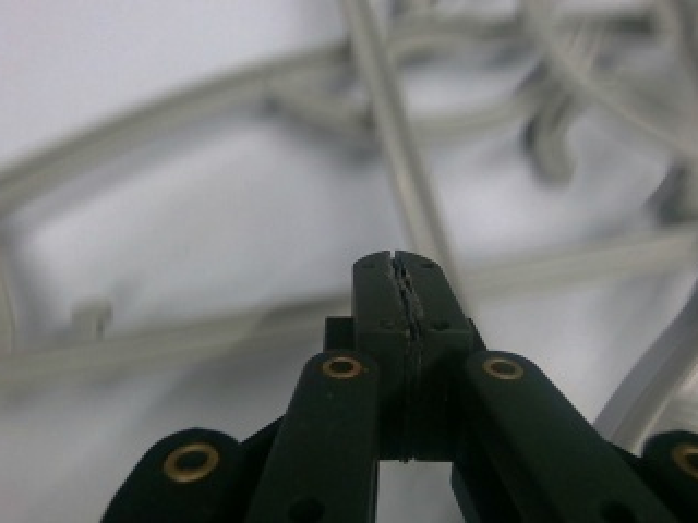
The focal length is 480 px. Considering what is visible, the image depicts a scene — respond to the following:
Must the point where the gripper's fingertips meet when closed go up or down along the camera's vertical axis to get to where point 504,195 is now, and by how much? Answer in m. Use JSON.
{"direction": "up", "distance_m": 0.031}

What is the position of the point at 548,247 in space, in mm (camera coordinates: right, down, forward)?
(67, -5, 159)

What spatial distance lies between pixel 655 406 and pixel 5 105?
0.242 meters

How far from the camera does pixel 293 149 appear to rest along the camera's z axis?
17.0 centimetres

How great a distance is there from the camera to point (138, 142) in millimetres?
171

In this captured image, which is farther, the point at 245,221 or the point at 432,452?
the point at 245,221

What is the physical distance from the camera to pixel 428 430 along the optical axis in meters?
0.080

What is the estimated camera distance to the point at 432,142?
0.172m

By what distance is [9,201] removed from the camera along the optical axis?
0.161 m

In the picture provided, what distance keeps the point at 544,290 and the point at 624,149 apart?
0.066 m

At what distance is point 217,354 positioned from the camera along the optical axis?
0.476 ft

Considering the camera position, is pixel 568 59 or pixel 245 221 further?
pixel 568 59

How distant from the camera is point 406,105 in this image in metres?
0.176

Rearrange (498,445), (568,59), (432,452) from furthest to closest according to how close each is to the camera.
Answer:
(568,59)
(432,452)
(498,445)

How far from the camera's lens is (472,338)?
0.261 feet

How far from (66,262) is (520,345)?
0.488 feet

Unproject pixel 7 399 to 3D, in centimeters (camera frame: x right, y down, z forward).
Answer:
(-10.2, 4.1, 14.1)

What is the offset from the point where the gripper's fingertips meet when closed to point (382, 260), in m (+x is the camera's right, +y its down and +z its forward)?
(-0.002, -0.008, 0.005)

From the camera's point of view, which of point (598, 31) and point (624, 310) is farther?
point (598, 31)

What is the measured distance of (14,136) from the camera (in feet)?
0.563

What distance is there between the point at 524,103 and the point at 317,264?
10.0cm

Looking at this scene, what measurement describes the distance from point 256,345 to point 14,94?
0.136m

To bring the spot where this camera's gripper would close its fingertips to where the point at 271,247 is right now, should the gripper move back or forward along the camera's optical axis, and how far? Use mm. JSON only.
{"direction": "forward", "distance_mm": 44}

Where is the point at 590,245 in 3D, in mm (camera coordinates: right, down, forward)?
(82, -6, 159)

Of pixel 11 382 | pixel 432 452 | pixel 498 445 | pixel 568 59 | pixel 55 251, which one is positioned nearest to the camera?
pixel 498 445

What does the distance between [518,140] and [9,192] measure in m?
0.180

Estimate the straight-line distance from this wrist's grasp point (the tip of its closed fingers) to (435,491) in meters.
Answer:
0.063
